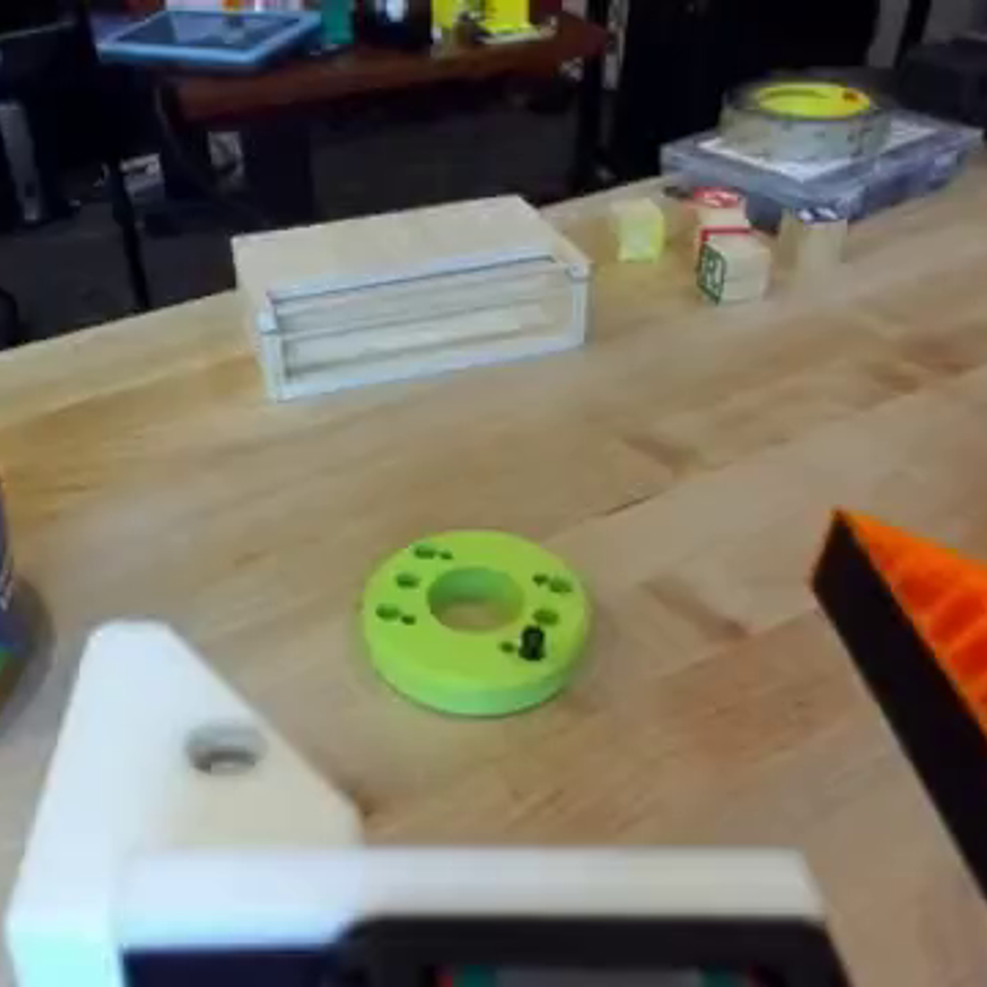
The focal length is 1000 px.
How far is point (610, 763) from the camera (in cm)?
34.9
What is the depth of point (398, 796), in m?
0.344
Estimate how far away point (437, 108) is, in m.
3.666
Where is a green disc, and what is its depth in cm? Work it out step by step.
Position in the image: (478, 604)
Edges: (363, 623), (588, 623)
Size in the image = 588 − 363 = 225 px
Actual size ≈ 8.5 cm
Distance = focal length × actual size ÷ size in the image = 1000 × 8.5 ÷ 225 = 37.8 cm
